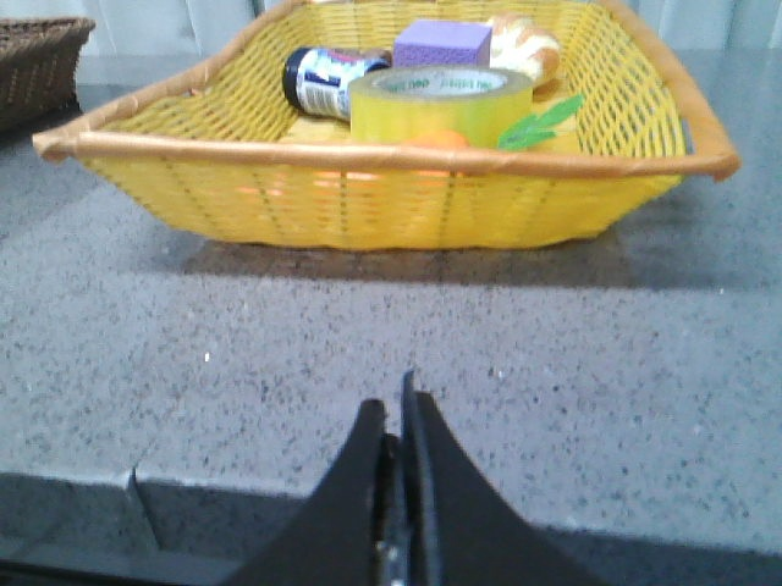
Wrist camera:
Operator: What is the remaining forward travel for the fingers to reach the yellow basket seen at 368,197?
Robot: 176 millimetres.
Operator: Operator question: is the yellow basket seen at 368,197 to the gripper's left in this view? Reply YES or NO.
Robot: YES.
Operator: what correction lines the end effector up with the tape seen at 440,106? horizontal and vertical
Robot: Right: 24 millimetres; up: 44 millimetres.
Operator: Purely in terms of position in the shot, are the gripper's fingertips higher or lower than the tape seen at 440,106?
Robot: Lower.
